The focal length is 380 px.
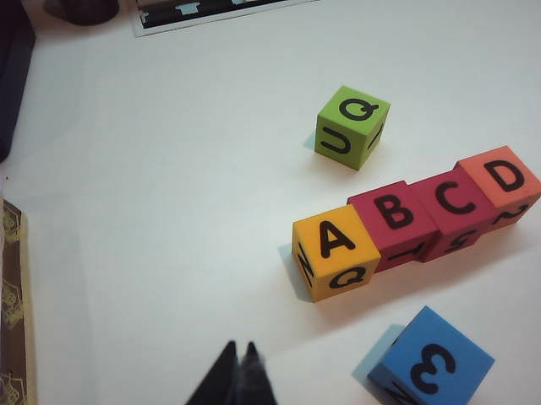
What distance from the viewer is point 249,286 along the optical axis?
317 mm

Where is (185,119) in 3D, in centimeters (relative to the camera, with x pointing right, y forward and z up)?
(-10.3, 42.9, 9.4)

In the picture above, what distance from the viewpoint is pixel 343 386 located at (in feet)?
0.90

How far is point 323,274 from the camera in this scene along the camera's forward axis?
0.878 feet

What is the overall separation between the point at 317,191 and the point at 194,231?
0.12 metres

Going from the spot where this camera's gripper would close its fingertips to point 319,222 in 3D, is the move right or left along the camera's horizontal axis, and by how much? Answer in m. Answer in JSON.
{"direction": "right", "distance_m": 0.041}

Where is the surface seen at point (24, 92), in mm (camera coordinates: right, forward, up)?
(-303, 460, 133)

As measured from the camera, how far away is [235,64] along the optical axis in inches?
18.95

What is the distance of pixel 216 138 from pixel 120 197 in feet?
0.38

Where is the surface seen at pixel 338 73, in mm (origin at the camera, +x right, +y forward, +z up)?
(74, 467, 158)

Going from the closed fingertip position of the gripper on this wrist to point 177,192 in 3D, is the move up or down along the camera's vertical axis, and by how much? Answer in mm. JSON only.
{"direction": "up", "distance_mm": 48}

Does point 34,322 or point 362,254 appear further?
point 34,322

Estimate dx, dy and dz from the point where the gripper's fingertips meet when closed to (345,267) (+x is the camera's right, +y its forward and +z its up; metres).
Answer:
(0.057, 0.176, -0.008)

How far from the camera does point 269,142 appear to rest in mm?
407

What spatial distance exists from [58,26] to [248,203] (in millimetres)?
412

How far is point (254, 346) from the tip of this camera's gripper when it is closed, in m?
0.21

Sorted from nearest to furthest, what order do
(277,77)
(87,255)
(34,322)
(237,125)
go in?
(34,322)
(87,255)
(237,125)
(277,77)

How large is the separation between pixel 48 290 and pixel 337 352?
23.9 cm

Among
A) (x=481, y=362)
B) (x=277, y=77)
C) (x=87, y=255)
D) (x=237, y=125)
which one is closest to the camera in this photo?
(x=481, y=362)

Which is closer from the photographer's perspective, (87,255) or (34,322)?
(34,322)

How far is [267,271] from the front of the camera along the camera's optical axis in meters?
0.32

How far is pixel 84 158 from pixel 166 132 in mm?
87

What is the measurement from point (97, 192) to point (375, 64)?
1.154 ft

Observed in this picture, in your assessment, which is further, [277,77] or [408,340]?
[277,77]

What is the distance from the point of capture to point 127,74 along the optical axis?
1.558ft

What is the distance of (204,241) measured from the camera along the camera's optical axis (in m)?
0.34

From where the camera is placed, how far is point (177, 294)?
0.31m
